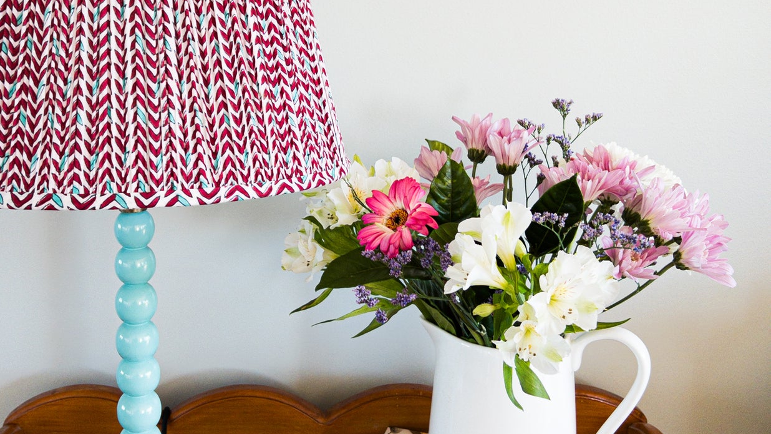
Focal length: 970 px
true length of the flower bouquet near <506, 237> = 0.361 meters
